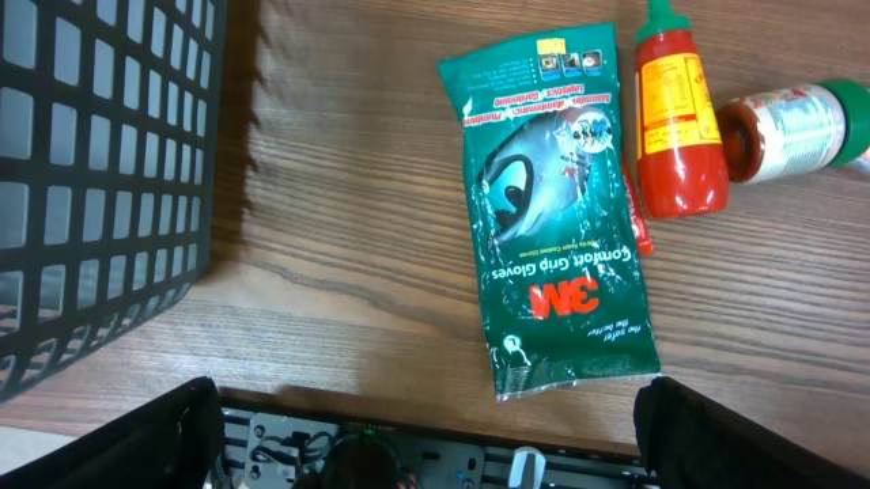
To point right at the green lid at (662,21), I need to shift 17.3 centimetres to the right and 7.9 centimetres up.
Horizontally, the bottle at (681,155) is offset from the gripper to the right.
Along the tool axis, the bottle at (681,155) sits beyond the tool tip by 24.7 centimetres.
The distance from the camera to the green lid at (662,21) comes out to 33.4 centimetres.
